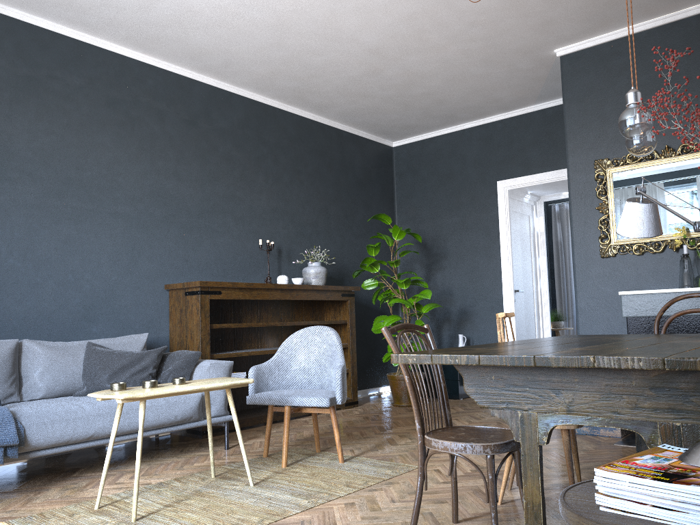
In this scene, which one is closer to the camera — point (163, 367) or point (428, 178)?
point (163, 367)

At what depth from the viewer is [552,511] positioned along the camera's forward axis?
257cm

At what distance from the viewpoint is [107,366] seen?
379 centimetres

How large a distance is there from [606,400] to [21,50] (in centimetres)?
424

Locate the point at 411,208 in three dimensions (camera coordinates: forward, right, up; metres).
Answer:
(7.24, 0.73, 0.77)

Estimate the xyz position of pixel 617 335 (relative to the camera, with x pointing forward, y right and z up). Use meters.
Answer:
(2.82, 1.25, -0.30)

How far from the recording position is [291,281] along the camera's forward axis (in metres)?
5.92

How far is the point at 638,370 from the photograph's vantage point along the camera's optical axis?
5.36 ft

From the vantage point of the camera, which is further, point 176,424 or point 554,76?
point 554,76

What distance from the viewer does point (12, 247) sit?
3.97m

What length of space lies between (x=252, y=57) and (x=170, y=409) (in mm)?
2881

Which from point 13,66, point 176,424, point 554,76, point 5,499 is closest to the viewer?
point 5,499

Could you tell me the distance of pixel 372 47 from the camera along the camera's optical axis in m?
4.83

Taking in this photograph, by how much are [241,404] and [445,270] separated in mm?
2856

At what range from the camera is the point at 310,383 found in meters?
3.90

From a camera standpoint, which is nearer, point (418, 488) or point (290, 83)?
point (418, 488)

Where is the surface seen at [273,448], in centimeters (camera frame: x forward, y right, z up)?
(408, -52, -118)

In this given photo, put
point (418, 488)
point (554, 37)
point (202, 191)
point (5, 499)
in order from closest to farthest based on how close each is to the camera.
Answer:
point (418, 488) → point (5, 499) → point (554, 37) → point (202, 191)

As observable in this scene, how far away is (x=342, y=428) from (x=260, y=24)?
10.1 ft

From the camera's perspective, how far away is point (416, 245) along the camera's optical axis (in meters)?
7.17

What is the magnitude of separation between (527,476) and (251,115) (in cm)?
462

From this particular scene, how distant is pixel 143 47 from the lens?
470cm

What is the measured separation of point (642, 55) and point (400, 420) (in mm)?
3405
